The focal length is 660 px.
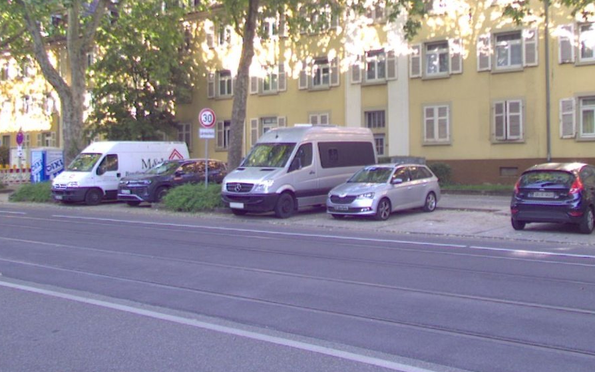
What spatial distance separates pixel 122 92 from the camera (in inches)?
1489

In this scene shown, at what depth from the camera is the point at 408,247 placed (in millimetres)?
11346

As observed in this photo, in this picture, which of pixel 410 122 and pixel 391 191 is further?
pixel 410 122

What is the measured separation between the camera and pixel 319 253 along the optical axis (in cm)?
1059

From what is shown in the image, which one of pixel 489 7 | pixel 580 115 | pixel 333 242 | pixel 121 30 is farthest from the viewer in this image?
pixel 121 30

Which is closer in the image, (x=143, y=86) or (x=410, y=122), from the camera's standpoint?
(x=410, y=122)

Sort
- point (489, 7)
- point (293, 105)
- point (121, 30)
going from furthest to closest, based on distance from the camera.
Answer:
1. point (121, 30)
2. point (293, 105)
3. point (489, 7)

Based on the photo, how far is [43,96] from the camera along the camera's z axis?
50020 mm

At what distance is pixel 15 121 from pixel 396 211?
43.0 meters

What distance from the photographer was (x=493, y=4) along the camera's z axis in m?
28.1

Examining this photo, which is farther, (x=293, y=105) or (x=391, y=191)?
(x=293, y=105)

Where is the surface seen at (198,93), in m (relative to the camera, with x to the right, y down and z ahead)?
(-5.99, -5.43, 39.94)

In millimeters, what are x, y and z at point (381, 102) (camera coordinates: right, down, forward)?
(4053, -3921, 31772)

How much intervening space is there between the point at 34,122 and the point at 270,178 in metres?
38.3

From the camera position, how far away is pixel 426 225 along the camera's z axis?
651 inches

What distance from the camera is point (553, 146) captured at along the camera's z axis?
2679 centimetres

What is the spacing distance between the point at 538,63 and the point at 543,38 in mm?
983

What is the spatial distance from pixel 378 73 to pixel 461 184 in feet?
22.7

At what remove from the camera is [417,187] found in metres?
18.9

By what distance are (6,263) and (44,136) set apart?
142 ft

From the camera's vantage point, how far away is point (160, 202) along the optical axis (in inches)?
865

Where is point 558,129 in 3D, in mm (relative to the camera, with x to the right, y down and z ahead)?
(10520, -2233, 26642)

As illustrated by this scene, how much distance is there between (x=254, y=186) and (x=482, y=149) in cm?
1427
